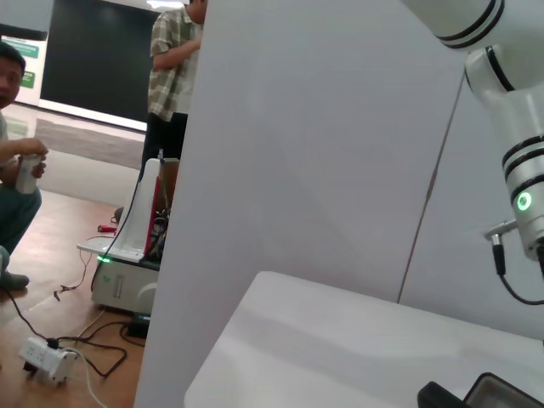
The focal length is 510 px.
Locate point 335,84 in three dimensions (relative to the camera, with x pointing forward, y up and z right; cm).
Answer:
(72.2, 17.0, 8.1)

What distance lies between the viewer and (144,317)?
1834mm

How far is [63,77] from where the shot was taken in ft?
15.115

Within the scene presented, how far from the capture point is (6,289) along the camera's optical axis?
186.5 centimetres

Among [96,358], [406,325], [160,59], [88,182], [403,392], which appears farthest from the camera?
[88,182]

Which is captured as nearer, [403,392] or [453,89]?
[403,392]

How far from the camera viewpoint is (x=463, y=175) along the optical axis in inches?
28.12

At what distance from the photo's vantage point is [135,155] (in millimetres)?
4191

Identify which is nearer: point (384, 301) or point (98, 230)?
point (384, 301)

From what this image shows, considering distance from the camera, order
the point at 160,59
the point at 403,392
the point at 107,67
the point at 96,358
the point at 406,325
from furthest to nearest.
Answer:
the point at 107,67
the point at 160,59
the point at 96,358
the point at 406,325
the point at 403,392

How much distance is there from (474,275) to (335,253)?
0.647 feet

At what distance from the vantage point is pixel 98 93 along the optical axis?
15.067 feet

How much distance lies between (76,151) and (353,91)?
12.046 ft

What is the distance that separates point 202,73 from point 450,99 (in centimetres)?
34.9

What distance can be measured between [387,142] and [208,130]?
25.9cm

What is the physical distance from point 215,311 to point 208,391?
0.391 m

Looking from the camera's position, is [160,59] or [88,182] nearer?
[160,59]

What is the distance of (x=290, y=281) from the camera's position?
27.90 inches

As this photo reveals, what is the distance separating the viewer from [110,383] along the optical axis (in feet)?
4.881

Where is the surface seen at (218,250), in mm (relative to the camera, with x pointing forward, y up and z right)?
(784, -68, -91)

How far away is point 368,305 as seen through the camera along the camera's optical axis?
694 millimetres

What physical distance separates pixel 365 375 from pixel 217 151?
0.396 m

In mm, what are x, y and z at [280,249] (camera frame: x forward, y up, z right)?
(767, -65, 5)
